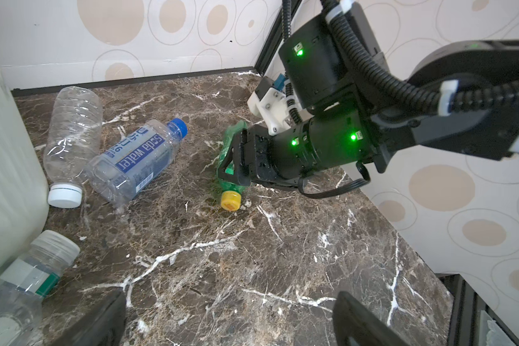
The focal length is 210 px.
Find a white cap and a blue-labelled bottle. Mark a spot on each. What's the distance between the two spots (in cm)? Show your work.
White cap: at (64, 196), depth ≈ 24.5 cm
Blue-labelled bottle: at (127, 166), depth ≈ 26.0 cm
Difference in the image plane ≈ 7.4 cm
Depth difference = 26.0 - 24.5 = 1.5 cm
Straight-line distance = sqrt(difference in the image plane^2 + depth difference^2) = sqrt(7.4^2 + 1.5^2) = 7.6 cm
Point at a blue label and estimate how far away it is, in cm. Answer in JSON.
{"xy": [156, 140], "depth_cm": 29.6}
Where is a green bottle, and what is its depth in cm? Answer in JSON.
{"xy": [230, 201], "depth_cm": 32.4}
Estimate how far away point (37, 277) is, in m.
0.193
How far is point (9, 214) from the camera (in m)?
0.177
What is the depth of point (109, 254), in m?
0.258
